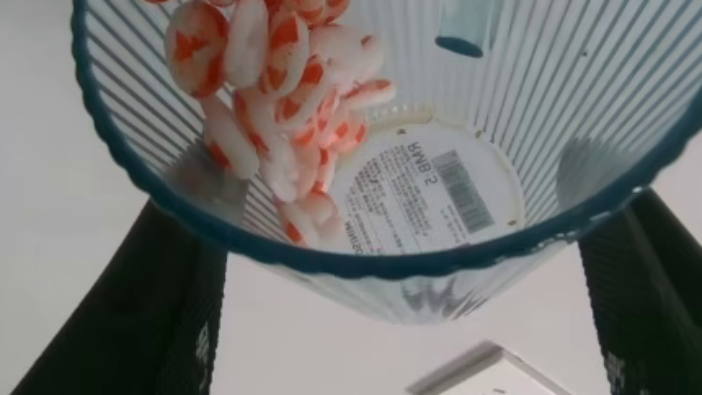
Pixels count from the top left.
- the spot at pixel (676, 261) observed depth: 86 mm.
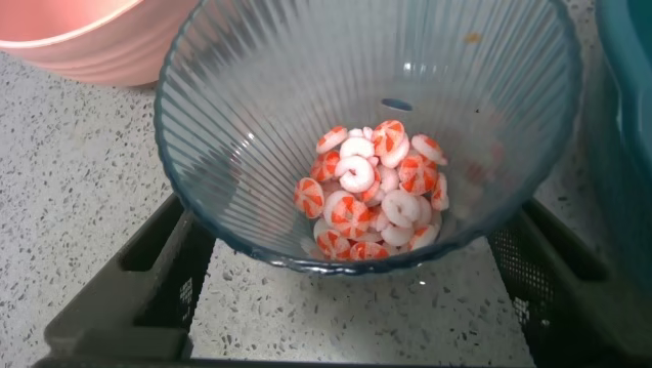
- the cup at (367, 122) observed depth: 163 mm.
